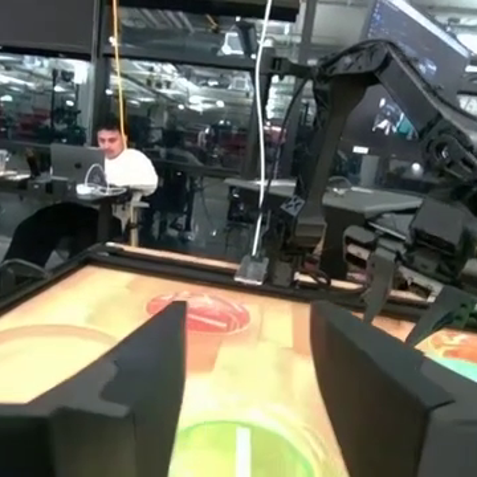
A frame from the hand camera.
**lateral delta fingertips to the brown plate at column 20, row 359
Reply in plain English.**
The off-center distance of the brown plate at column 20, row 359 from the gripper centerline is 0.221 m left.

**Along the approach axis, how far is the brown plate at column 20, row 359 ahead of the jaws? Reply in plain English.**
Along where the gripper points, the separation between its tips and the brown plate at column 20, row 359 is 0.307 m.

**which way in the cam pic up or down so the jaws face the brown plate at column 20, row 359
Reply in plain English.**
Going by the hand-eye camera, the hand must shift toward the brown plate at column 20, row 359 down.

